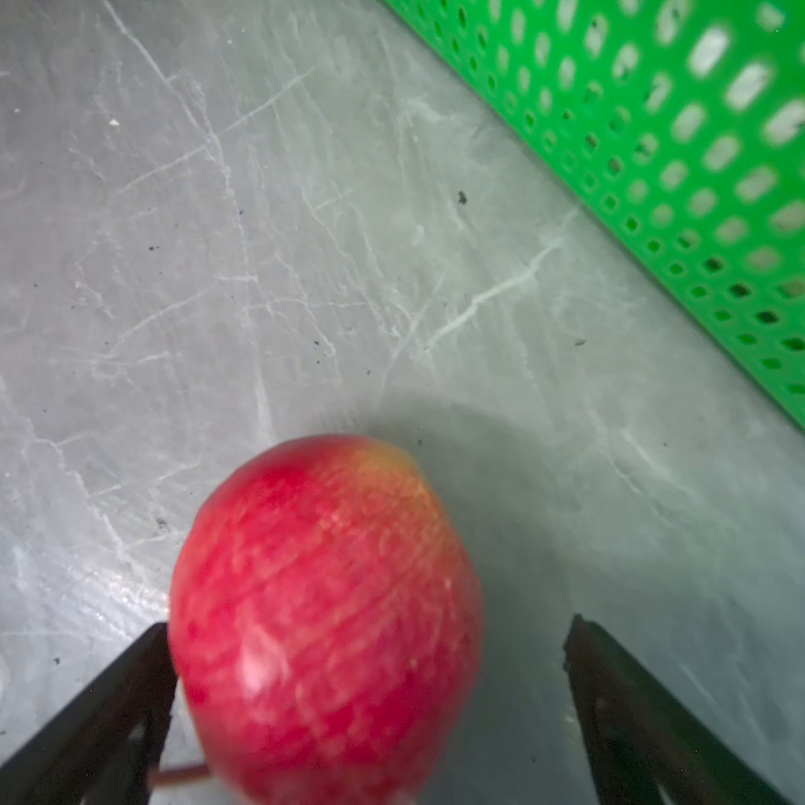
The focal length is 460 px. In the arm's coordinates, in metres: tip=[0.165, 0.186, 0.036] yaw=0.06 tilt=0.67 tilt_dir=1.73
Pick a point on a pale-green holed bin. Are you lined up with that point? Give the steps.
Pale-green holed bin: at (797, 140)
Spot straight below the gripper: (377, 648)
Gap right in the picture ≈ 0.065 m
Gap up in the picture ≈ 0.077 m
Picture right, in the arm's axes = (cos(yaw), sin(yaw)) = (cos(0.06), sin(0.06)) = (0.998, 0.060)
Picture up, in the arm's axes = (-sin(yaw), cos(yaw)) = (-0.060, 0.998)
Move = gap right · picture right + gap up · picture up = 0.065 · (0.998, 0.060) + 0.077 · (-0.060, 0.998) = (0.060, 0.081) m
Target = tip + move = (0.165, 0.186) + (0.060, 0.081) = (0.225, 0.267) m
Length of the move = √(0.060² + 0.081²) = 0.101 m
Lined up (within 0.02 m)? 0.101 ≥ 0.02, so no
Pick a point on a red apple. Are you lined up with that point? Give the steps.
Red apple: at (327, 596)
Spot straight below the gripper: (377, 648)
Gap right in the picture ≈ -0.004 m
Gap up in the picture ≈ 0.016 m
Picture right, in the arm's axes = (cos(yaw), sin(yaw)) = (cos(0.06), sin(0.06)) = (0.998, 0.060)
Picture up, in the arm's axes = (-sin(yaw), cos(yaw)) = (-0.060, 0.998)
Move = gap right · picture right + gap up · picture up = -0.004 · (0.998, 0.060) + 0.016 · (-0.060, 0.998) = (-0.005, 0.016) m
Target = tip + move = (0.165, 0.186) + (-0.005, 0.016) = (0.160, 0.202) m
Length of the move = √((-0.005)² + 0.016²) = 0.017 m
Lined up (within 0.02 m)? 0.017 < 0.02, so yes
